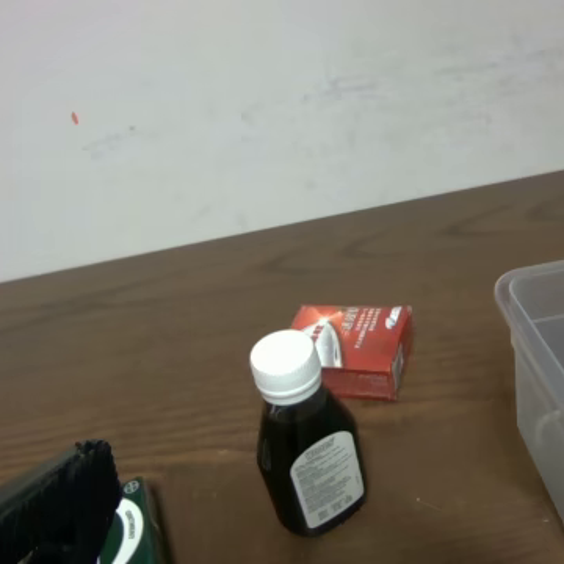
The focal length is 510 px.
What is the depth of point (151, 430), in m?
0.352
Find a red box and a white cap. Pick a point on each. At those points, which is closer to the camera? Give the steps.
Red box: pixel (361, 334), depth ≈ 35.1 cm
White cap: pixel (284, 354), depth ≈ 22.2 cm
Depths: 22.2 < 35.1
Closer: white cap
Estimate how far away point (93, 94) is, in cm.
51.2
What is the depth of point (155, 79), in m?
0.512
